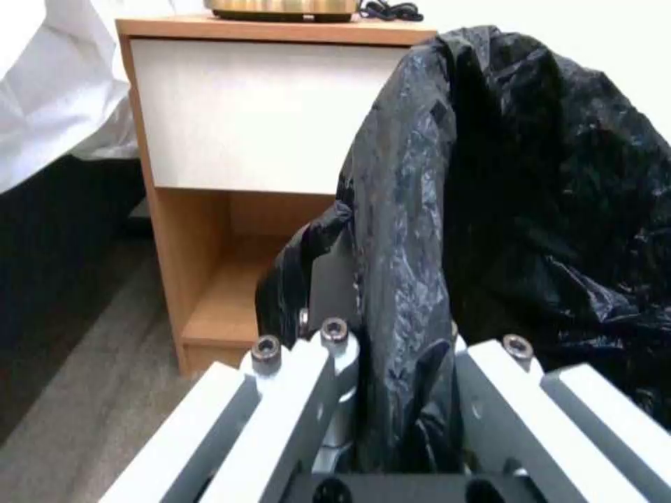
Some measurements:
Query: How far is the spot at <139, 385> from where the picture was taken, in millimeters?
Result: 600 millimeters
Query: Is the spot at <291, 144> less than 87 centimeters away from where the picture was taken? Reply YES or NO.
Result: YES
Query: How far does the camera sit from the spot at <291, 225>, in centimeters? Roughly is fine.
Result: 85 centimeters
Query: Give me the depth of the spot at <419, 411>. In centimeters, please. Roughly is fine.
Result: 9 centimeters
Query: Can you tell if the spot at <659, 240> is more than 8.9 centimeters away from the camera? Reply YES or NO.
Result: YES
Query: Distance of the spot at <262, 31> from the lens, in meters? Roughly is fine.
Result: 0.40 meters
